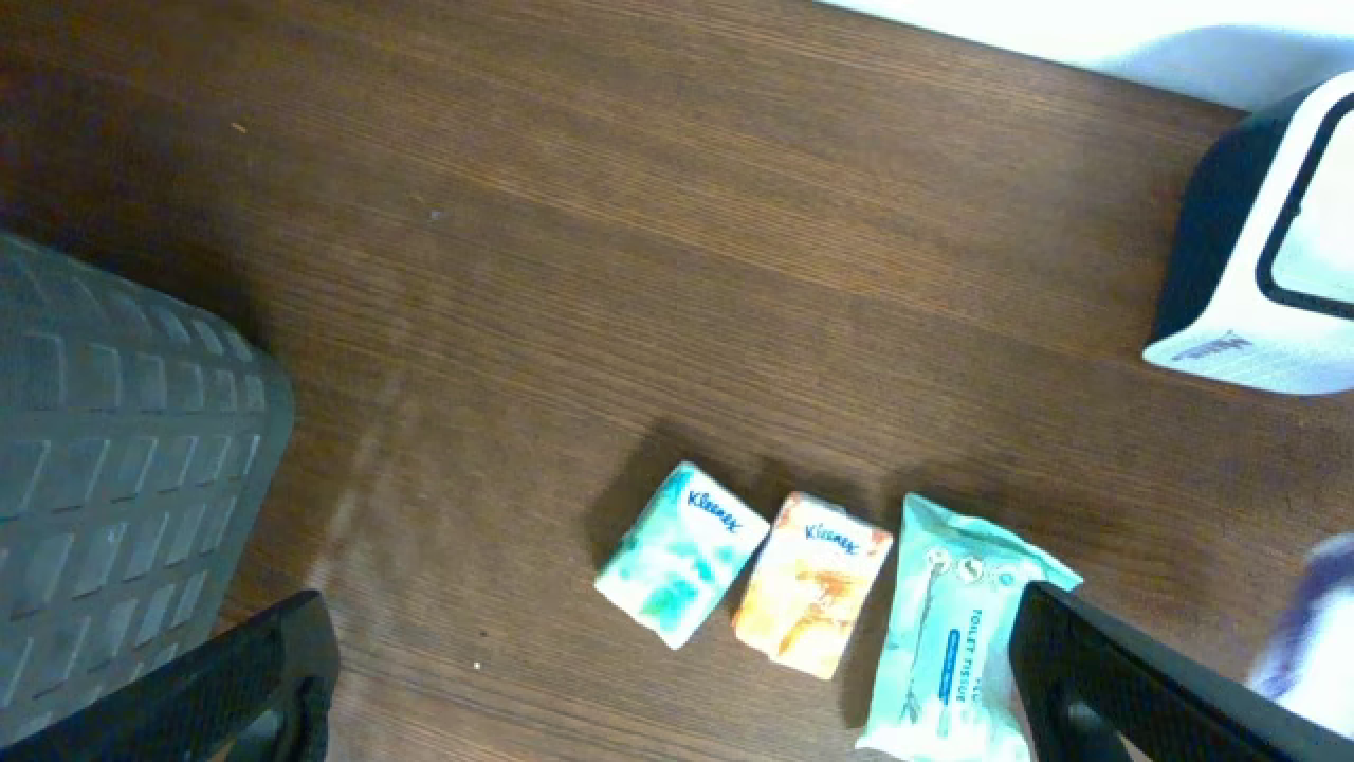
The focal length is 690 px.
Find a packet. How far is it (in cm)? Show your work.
Pixel: (692, 538)
Opposite edges: (634, 617), (728, 492)
Apparent size = sqrt((728 - 634)**2 + (617 - 492)**2) = 156 px
True size ~ 7.5 cm
Distance from the camera = focal length * true size / apparent size = 690 * 7.5 / 156 = 33.2 cm
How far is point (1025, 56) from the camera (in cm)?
36.7
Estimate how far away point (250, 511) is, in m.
0.357
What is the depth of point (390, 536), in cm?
36.5
